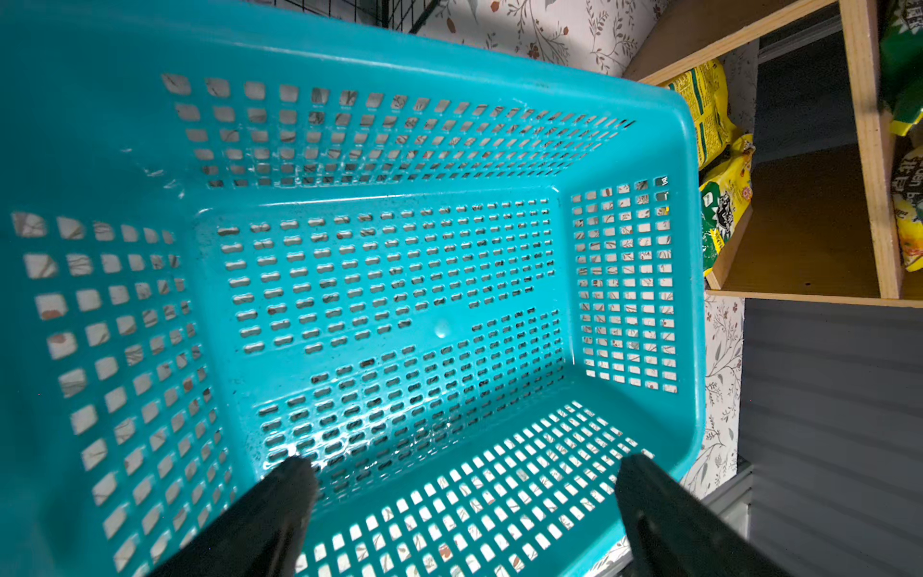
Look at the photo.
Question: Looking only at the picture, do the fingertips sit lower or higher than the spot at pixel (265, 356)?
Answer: lower

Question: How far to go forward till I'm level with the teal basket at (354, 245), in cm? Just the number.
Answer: 13.9

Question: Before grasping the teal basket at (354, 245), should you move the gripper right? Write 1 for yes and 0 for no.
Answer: 0

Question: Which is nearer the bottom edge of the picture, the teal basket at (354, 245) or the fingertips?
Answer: the fingertips

